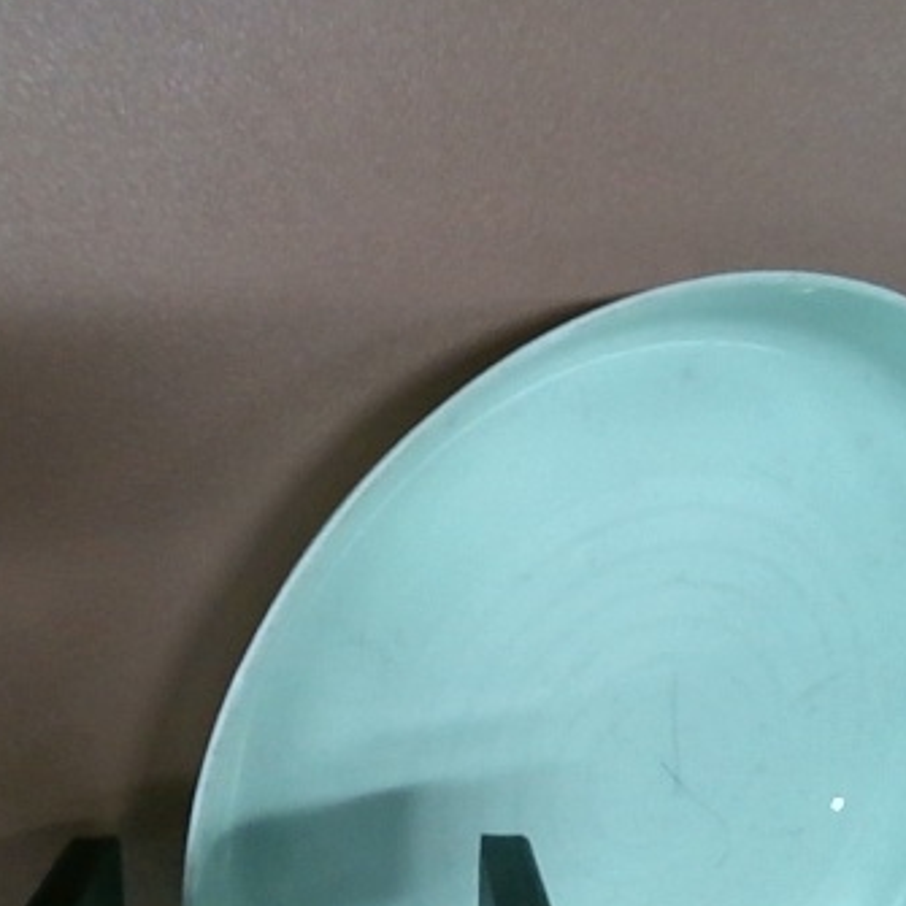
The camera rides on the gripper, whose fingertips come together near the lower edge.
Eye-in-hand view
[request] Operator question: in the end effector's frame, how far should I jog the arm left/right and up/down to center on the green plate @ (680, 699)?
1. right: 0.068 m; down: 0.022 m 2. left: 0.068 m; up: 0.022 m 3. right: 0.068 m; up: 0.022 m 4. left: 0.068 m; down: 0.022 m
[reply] 3. right: 0.068 m; up: 0.022 m
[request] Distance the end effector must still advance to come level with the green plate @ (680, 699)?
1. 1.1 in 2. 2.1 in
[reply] 1. 1.1 in
